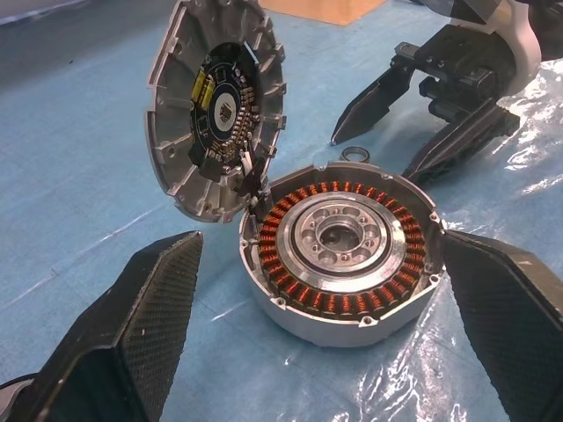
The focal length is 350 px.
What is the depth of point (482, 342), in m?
0.079
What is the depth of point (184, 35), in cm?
11.2
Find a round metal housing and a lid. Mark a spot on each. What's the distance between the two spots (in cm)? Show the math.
Round metal housing: at (343, 259), depth: about 15.5 cm
Lid: at (215, 119), depth: about 14.4 cm
Difference across the image: about 8.1 cm
Depth difference = 15.5 - 14.4 = 1.1 cm
Distance = sqrt(difference across the image^2 + depth difference^2) = sqrt(8.1^2 + 1.1^2) = 8.2 cm
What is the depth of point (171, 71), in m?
0.112
